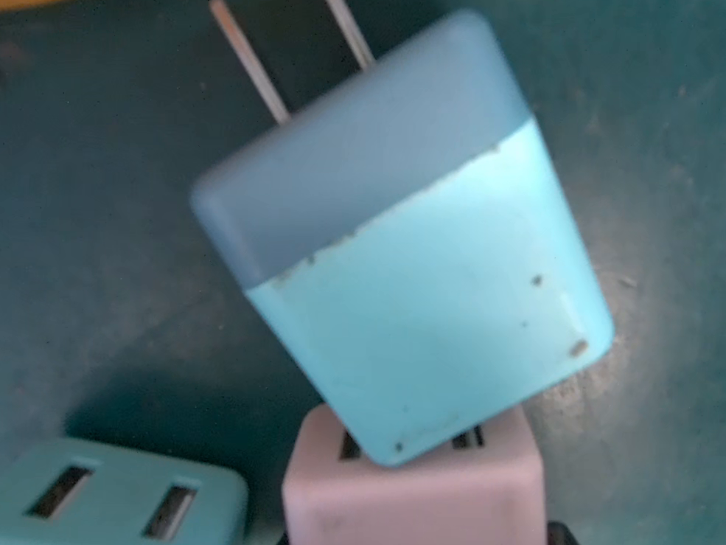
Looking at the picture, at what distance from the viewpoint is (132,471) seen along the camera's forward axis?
0.100 meters

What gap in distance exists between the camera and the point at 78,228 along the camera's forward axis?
90 mm

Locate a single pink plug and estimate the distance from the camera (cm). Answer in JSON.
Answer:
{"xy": [410, 535], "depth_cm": 7.1}

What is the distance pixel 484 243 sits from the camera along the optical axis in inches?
2.27

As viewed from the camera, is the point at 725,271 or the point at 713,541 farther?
the point at 713,541

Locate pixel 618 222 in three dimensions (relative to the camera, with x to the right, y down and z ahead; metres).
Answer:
(0.045, -0.008, 0.080)

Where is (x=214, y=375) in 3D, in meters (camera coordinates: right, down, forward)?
(-0.027, 0.018, 0.098)

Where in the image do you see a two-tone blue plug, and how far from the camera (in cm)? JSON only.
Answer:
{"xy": [417, 268], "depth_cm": 5.9}

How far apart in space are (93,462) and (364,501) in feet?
0.190

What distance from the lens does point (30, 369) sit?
10.1 centimetres

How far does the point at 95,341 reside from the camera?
0.098 meters

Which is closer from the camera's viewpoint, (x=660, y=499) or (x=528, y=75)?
(x=528, y=75)

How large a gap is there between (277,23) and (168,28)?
16 mm

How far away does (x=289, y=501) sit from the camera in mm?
74

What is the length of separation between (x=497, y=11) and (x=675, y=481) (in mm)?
94

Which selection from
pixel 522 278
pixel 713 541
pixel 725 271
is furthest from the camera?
pixel 713 541

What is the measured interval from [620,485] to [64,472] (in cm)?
10.7

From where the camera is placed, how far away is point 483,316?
6.1 centimetres

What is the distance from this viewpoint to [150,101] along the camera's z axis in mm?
81
